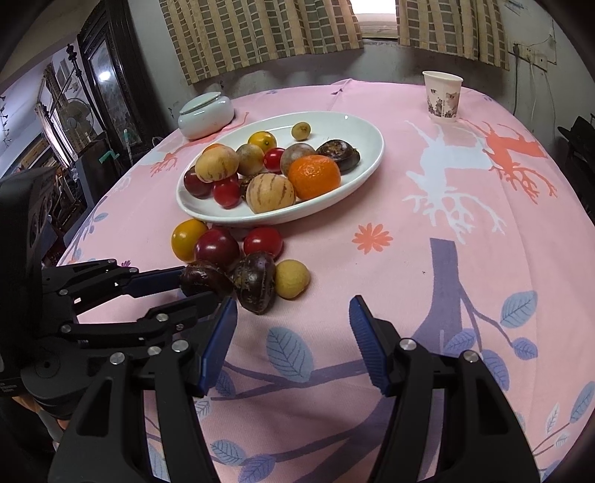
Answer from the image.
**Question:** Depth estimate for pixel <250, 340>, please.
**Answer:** about 5.9 inches

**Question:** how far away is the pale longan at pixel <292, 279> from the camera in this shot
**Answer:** about 6.1 inches

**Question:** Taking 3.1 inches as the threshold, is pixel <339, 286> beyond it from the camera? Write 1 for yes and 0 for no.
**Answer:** 1

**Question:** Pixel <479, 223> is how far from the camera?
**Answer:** about 6.2 inches

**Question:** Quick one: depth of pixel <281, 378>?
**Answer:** about 5.0 inches

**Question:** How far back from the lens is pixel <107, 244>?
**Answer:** about 10.9 inches

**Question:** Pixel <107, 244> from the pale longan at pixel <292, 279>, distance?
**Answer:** about 12.8 inches

